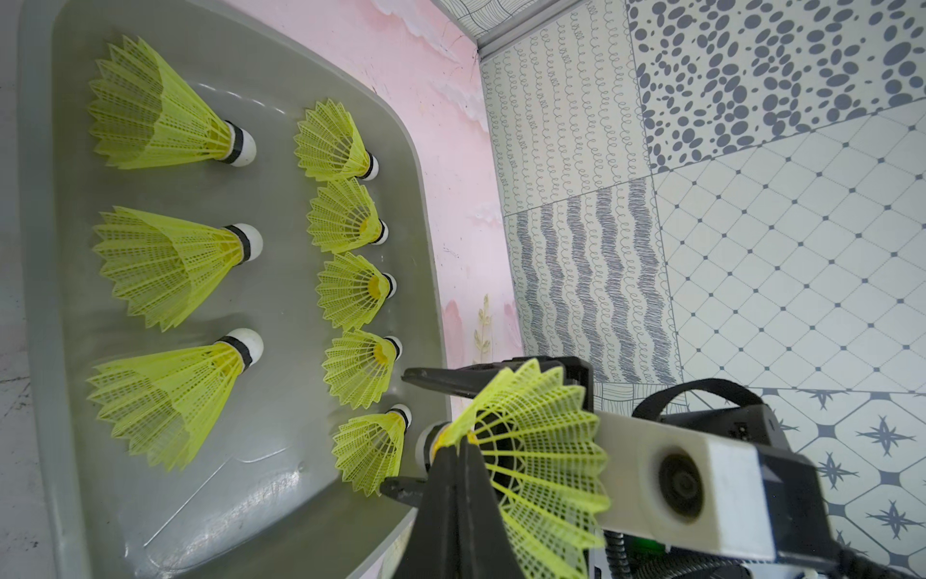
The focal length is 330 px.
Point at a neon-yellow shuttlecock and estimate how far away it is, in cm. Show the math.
Position in the image: (162, 394)
Endpoints: (170, 351), (196, 452)
Size in pixels = √((196 − 170)² + (452 − 351)²) = 104 px
Physical size ≈ 5.2 cm
Depth = focal length × physical size / size in pixels = 330 × 5.2 / 104 = 16.5 cm
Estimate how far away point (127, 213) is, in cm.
16.7
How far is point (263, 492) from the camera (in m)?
0.237
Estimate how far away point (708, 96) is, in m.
0.516
